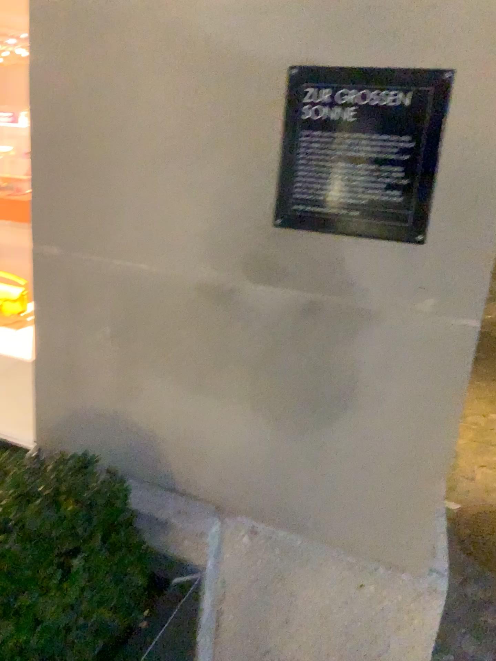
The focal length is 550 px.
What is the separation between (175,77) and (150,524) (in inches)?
36.2

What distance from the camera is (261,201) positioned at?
1059mm

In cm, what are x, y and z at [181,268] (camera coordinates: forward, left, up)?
(115, 14, 11)

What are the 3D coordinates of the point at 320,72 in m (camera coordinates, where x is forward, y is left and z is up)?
(0.95, -0.13, 0.44)

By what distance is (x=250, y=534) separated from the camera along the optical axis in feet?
3.96

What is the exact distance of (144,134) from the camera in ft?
3.66

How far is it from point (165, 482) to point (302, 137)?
0.83 meters

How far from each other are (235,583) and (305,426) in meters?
0.42

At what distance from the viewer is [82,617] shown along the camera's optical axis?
3.05ft

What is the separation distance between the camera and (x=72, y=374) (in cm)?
131

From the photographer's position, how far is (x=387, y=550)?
3.66 ft

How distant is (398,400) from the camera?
104 cm

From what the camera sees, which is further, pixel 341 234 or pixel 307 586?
pixel 307 586

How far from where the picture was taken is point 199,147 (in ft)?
3.53

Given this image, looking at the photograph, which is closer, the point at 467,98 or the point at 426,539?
the point at 467,98

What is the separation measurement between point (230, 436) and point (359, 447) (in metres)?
0.28

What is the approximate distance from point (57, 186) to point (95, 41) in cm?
31

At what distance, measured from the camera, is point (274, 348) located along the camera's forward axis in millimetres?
1116

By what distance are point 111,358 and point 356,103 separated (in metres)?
0.75

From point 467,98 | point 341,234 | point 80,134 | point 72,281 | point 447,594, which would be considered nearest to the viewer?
point 467,98

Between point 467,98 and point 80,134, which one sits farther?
point 80,134

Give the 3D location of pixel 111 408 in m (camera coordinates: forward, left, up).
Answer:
(1.29, 0.32, -0.20)

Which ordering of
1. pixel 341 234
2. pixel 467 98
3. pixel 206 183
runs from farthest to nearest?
pixel 206 183, pixel 341 234, pixel 467 98
